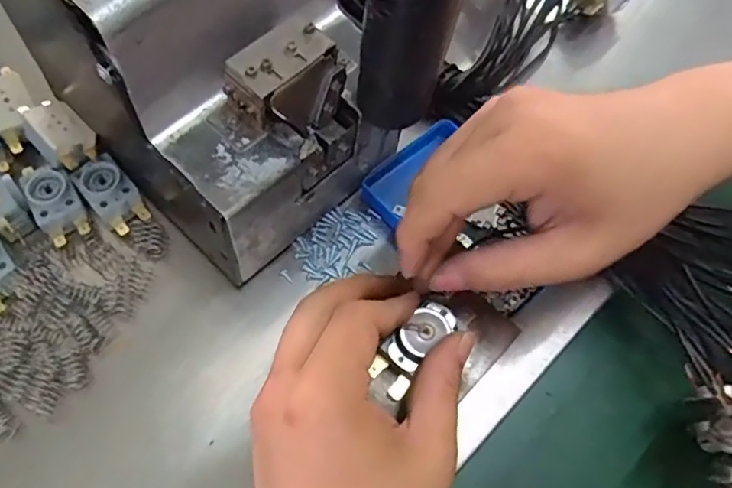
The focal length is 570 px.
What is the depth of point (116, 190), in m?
0.318
